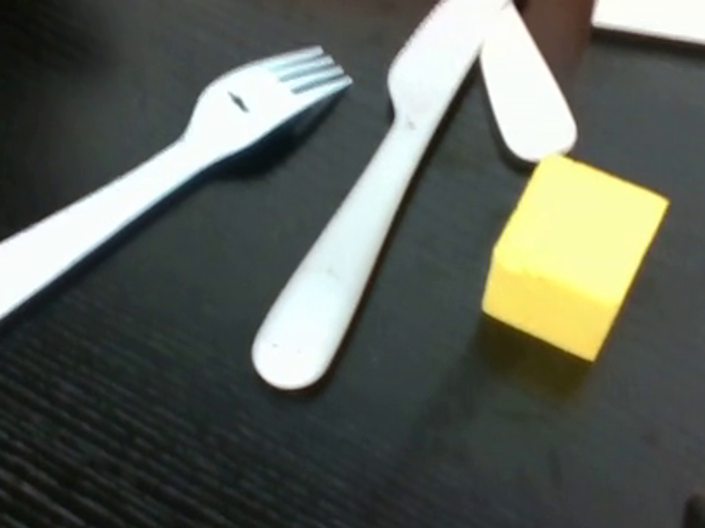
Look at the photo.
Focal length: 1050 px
**Question:** I'm wondering how far the spot at pixel column 0, row 87 is from the spot at pixel column 68, row 275. [cm]
**Answer:** 7.2 cm

**Question:** If you stretched a string from the spot at pixel column 73, row 330 straight to the spot at pixel column 523, row 132, how long would it be (cm)?
**Answer:** 14.7 cm

**Question:** distance camera the spot at pixel column 372, row 280
[cm]
**Answer:** 30.4 cm

**Question:** Along the viewing direction, how far away is the spot at pixel column 403, row 32 (cm)?
**Answer:** 34.6 cm

**Question:** The spot at pixel column 372, row 280 is how far from the spot at pixel column 297, row 360 (cm)?
**Answer:** 3.3 cm

